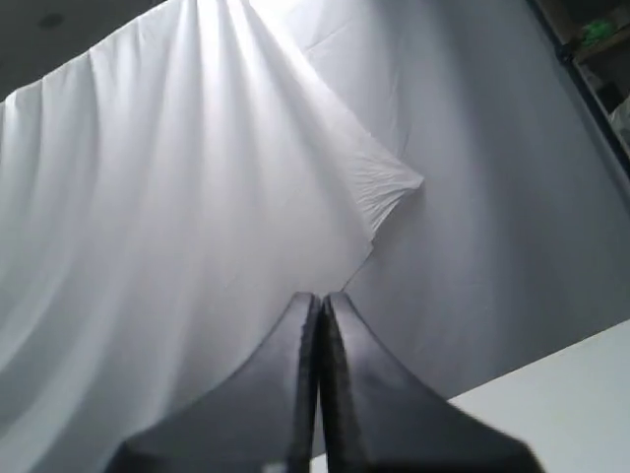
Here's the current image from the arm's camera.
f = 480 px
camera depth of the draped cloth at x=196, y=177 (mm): 1088
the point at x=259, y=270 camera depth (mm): 1064
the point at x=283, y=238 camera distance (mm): 1060
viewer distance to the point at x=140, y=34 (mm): 1140
